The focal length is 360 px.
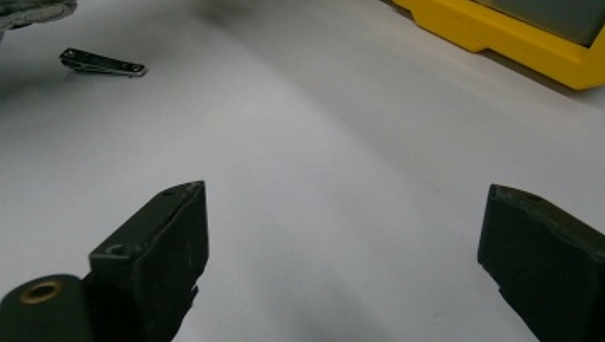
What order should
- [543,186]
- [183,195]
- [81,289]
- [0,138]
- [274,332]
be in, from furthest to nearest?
[0,138]
[543,186]
[274,332]
[183,195]
[81,289]

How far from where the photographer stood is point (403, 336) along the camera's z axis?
13.5 centimetres

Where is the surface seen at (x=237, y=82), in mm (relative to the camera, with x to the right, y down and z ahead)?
(-42, -57, 237)

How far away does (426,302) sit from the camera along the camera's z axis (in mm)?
142

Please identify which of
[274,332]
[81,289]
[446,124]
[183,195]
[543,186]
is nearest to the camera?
[81,289]

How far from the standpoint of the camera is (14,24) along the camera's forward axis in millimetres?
217

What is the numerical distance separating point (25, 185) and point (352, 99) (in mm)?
188

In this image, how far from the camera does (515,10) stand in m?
0.222

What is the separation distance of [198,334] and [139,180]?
0.090 m

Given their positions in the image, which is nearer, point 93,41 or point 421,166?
point 421,166

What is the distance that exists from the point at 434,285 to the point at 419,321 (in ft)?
0.053

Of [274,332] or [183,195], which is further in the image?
[274,332]

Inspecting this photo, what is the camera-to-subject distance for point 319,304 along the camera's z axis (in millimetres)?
145

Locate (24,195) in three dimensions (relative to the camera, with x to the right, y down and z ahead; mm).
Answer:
(-147, 13, 192)

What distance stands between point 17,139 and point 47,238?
8.4cm

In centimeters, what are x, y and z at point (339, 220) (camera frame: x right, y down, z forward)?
(1.7, 2.3, 16.8)

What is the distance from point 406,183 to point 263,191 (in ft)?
0.231

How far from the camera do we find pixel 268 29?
0.274 metres

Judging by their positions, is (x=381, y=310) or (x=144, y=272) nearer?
(x=144, y=272)

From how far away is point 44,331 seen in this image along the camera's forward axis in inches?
2.01

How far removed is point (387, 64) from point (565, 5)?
0.101 metres

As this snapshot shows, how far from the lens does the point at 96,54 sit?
271 millimetres

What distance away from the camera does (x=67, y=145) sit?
0.699 feet
